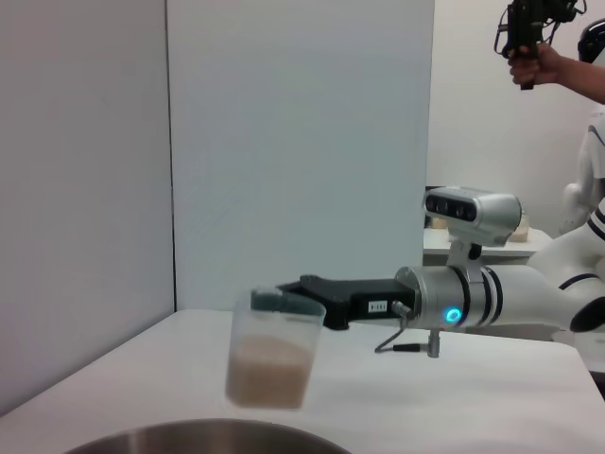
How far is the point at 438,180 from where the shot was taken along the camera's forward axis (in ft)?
8.386

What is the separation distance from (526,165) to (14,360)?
2270 mm

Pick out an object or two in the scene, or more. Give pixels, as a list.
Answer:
- cup (274, 348)

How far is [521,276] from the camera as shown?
0.528 metres

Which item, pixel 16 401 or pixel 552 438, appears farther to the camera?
pixel 16 401

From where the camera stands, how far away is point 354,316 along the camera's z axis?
508 millimetres

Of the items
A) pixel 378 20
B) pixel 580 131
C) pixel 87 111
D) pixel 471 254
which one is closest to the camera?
pixel 471 254

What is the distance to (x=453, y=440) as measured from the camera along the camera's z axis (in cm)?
53.6

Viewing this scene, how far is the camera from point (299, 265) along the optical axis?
0.903m

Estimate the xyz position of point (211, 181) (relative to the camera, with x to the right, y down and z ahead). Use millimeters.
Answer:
(-134, -76, 908)

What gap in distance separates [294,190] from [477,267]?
1.333ft

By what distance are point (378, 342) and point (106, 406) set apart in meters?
0.361

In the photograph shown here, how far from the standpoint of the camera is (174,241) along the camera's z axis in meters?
0.938

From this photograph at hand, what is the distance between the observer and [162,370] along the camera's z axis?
70.3cm

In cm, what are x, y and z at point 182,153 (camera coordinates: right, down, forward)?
(-17.8, -11.9, 90.8)

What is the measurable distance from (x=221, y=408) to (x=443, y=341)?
13.48 inches

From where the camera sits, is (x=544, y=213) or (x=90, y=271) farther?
(x=544, y=213)

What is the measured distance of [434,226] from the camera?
80.36 inches
